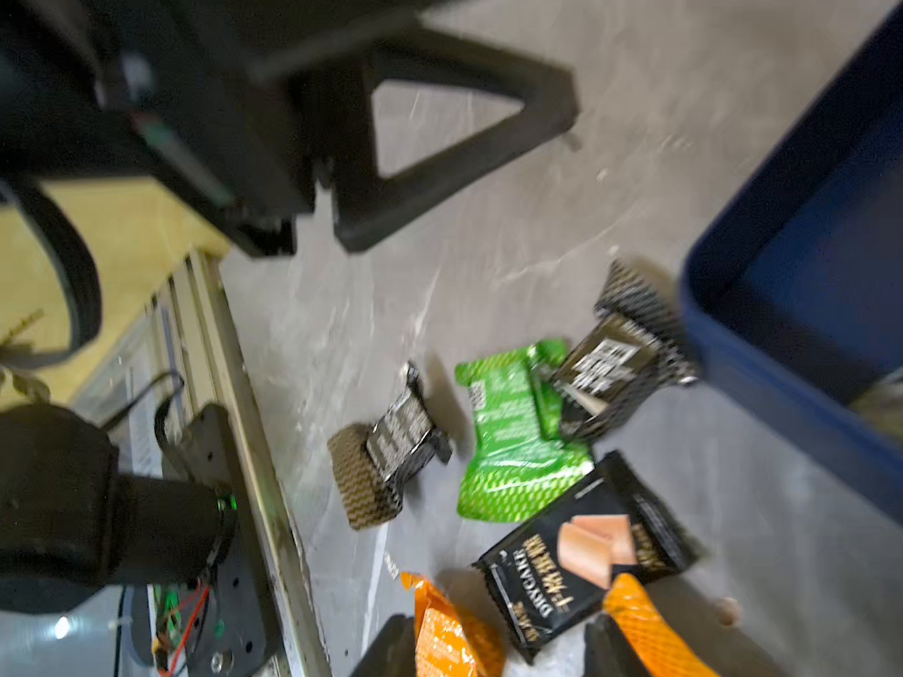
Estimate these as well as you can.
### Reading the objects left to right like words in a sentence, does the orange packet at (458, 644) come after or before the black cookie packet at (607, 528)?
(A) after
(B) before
(B)

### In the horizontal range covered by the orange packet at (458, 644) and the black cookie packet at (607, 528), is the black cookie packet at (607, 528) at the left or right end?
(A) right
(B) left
(A)

